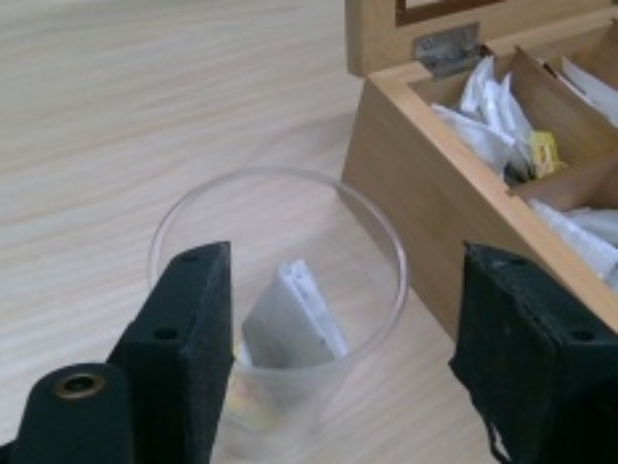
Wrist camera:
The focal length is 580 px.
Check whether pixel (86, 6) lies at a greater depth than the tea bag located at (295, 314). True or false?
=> True.
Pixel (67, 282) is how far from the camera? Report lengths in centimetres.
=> 25.4 cm.
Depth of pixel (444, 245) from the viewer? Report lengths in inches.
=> 9.5 in.
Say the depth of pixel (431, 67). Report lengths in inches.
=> 10.3 in.
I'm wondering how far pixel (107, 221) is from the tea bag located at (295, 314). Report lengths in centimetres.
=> 13.0 cm.
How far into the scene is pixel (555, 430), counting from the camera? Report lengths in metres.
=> 0.077 m.
